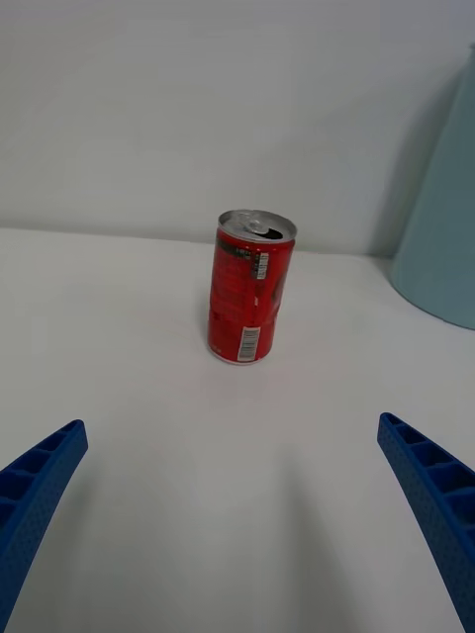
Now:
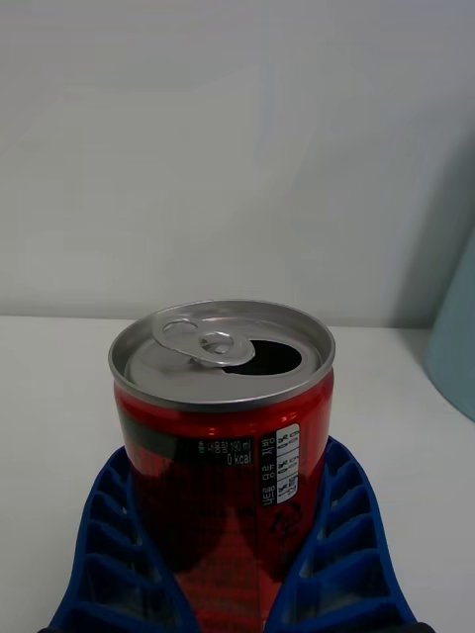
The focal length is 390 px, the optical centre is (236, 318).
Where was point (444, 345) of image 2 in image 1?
[403, 258]
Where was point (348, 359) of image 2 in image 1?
[334, 271]
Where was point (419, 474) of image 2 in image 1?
[377, 328]
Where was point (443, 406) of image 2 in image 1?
[400, 299]
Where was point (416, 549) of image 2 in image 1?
[370, 358]
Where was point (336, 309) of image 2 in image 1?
[327, 239]
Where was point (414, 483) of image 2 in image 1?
[373, 332]
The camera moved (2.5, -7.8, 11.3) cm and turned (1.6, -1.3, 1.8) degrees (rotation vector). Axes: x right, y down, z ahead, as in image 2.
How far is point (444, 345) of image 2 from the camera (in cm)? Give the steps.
Same point in image 1: (403, 258)
Lens distortion: small
Corrected for the turn = (403, 258) rotated by (-1.6, 1.3, -1.8) degrees = (411, 263)
Disparity in y = 263 − 345 = -82 px
Pixels from centre = 263 − 318 = -55 px
Depth = (focal length × move down − pixels from centre × move ahead) / disparity = (390 × (-7.8) − (-55) × 11.3) / (-82) = (-3042 − (-621.5)) / (-82) = -2420.5 / (-82) = 29.5 cm
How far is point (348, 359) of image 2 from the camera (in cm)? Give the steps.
Same point in image 1: (334, 271)
Lens distortion: small
Corrected for the turn = (334, 271) rotated by (-1.6, 1.3, -1.8) degrees = (342, 279)
Disparity in y = 279 − 359 = -80 px
Pixels from centre = 279 − 318 = -39 px
Depth = (focal length × move down − pixels from centre × move ahead) / disparity = (390 × (-7.8) − (-39) × 11.3) / (-80) = (-3042 − (-440.7)) / (-80) = -2601.3 / (-80) = 32.5 cm
